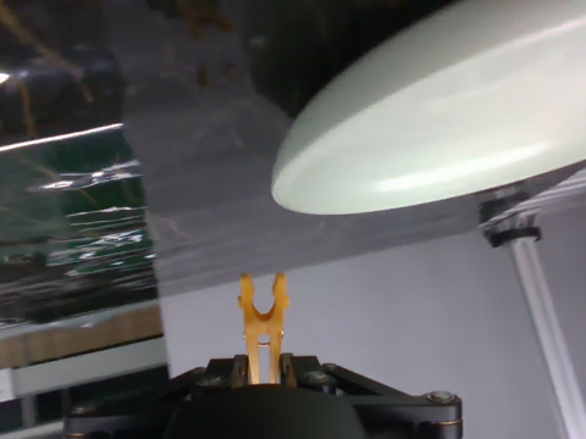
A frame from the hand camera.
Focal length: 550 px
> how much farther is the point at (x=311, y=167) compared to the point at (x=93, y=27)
0.093 m.
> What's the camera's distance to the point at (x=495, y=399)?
0.935 m.
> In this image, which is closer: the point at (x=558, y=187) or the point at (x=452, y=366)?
The point at (x=558, y=187).
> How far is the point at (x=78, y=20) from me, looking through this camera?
0.138 m.
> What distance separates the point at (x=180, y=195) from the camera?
0.306 m.
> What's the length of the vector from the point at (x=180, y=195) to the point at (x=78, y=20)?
0.172 m.
